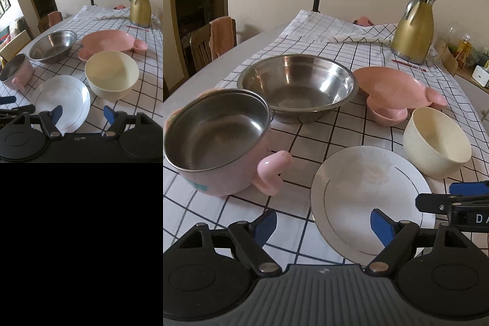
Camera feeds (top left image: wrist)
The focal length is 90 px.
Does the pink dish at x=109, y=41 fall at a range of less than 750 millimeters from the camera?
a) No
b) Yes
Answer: b
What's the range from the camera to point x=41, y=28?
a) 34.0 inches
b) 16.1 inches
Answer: a
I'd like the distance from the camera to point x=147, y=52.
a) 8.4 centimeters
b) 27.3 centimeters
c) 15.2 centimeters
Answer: b
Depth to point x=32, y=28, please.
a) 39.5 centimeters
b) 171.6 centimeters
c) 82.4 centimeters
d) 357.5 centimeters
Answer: b
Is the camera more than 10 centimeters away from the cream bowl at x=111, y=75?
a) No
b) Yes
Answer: b
